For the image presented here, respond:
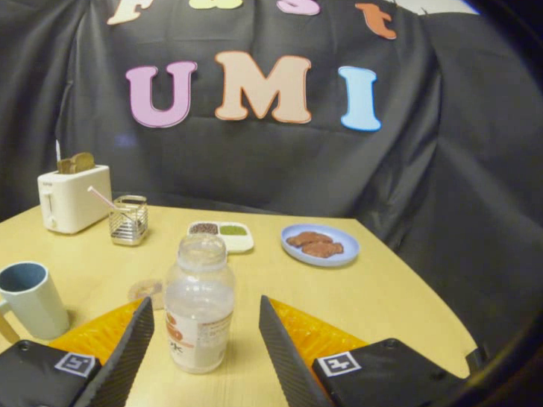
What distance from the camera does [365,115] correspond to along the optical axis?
0.816m

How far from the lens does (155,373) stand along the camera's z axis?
0.592 ft

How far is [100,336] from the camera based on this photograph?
73 mm

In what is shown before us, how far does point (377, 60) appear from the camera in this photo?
0.755 m

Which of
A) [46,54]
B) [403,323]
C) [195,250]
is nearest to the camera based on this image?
[195,250]

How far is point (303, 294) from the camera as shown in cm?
37.0

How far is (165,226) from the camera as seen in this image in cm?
55.5

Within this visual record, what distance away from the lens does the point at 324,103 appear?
805 millimetres

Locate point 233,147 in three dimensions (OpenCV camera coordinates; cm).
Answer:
(-12.7, -22.6, 83.9)

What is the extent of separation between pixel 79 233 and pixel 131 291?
30.5 cm

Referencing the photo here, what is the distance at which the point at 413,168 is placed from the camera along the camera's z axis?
33.09 inches

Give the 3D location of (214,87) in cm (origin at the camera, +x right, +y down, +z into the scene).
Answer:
(-18.2, -48.1, 77.1)

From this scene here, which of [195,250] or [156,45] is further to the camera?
[156,45]

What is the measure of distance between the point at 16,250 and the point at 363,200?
110.2 cm

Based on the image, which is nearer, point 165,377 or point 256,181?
point 165,377

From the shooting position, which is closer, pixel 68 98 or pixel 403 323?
pixel 403 323

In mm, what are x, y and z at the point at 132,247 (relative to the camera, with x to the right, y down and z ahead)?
(-280, 106, 434)

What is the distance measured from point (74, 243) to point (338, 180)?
33.30 inches

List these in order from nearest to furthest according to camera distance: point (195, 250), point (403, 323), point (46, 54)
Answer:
1. point (195, 250)
2. point (403, 323)
3. point (46, 54)

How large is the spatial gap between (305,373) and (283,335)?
0.030 m

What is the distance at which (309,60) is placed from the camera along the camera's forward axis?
2.479 ft

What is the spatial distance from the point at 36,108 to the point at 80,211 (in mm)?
696

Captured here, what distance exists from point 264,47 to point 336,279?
88.3 cm
